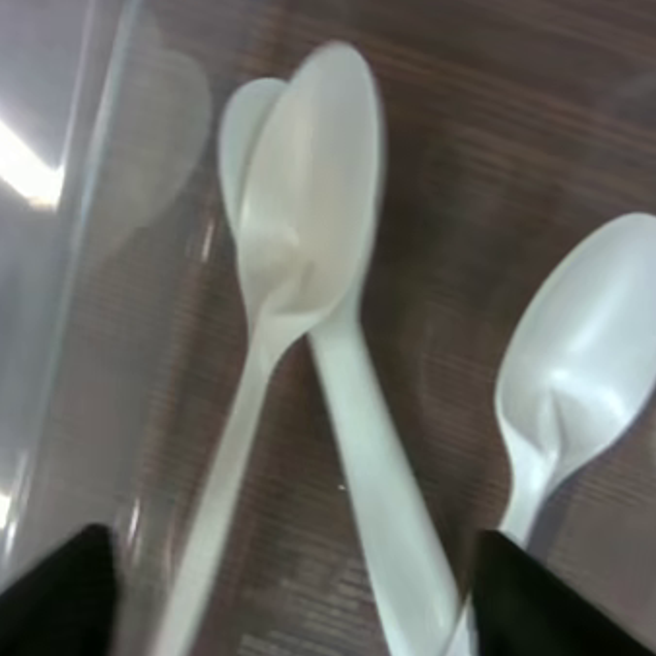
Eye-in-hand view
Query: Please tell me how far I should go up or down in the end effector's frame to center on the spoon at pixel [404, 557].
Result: 2.0 in down
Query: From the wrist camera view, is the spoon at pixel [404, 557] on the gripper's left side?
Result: No
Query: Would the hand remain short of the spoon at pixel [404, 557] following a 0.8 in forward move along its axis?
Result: Yes
